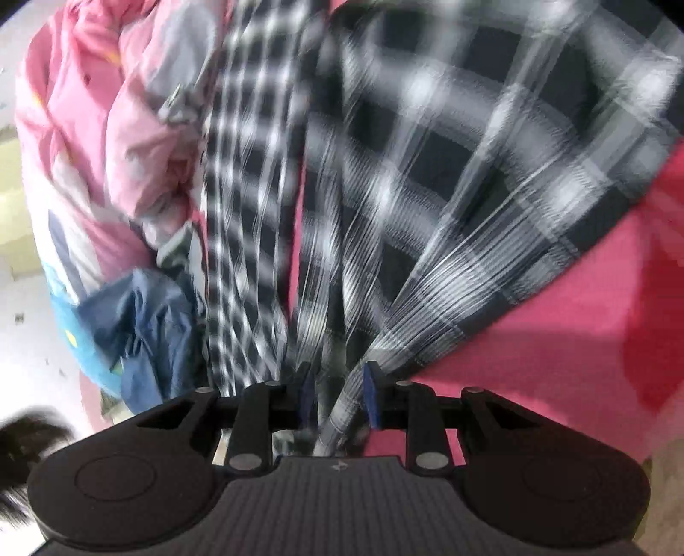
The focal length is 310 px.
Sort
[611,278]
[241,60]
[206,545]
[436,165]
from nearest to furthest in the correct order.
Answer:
[206,545] < [611,278] < [436,165] < [241,60]

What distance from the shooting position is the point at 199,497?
43 millimetres

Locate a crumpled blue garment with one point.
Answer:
(145, 325)

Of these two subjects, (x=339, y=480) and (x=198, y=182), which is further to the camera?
(x=198, y=182)

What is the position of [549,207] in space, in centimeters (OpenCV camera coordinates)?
(7.8, -3.3, 9.7)

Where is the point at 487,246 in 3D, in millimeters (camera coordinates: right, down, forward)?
(62, -20, 122)

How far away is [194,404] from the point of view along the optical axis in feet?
0.25

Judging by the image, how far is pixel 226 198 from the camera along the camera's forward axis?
358 millimetres

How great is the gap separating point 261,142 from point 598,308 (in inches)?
11.19

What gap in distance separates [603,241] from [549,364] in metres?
0.06

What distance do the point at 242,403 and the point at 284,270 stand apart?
0.651 ft

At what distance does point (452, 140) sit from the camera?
12.3 cm

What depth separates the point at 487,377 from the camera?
0.13m

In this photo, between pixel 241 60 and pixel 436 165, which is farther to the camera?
pixel 241 60

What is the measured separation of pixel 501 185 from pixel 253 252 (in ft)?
0.84

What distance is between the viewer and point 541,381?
112mm

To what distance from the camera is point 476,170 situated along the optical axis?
0.12 m

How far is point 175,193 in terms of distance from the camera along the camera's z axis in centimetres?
49.5
